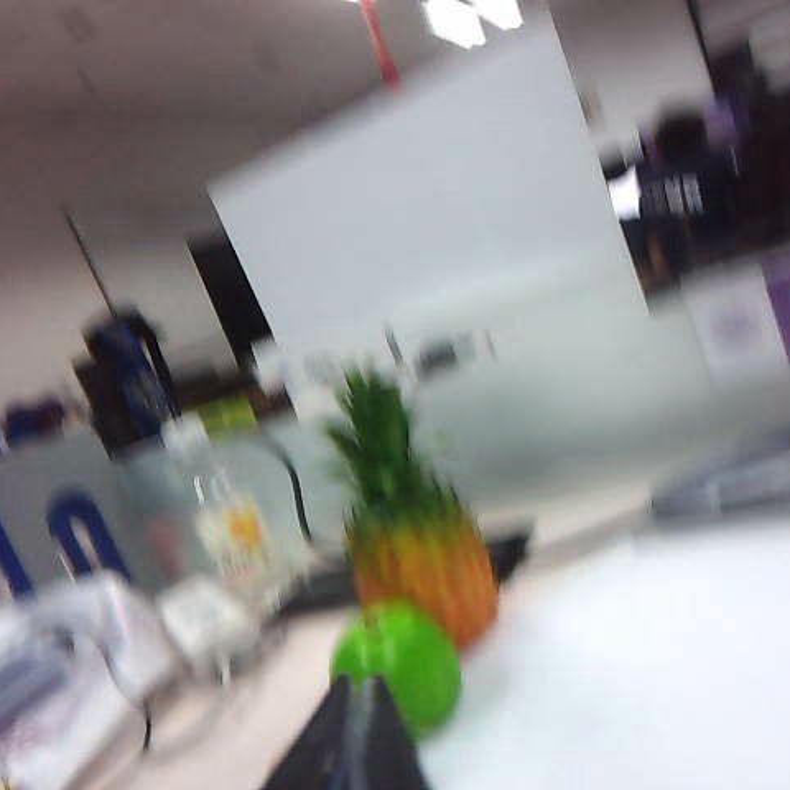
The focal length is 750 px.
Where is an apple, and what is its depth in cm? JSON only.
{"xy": [405, 660], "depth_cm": 43.8}
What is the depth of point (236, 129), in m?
5.155
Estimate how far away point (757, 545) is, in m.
0.510
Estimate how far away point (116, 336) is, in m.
1.022
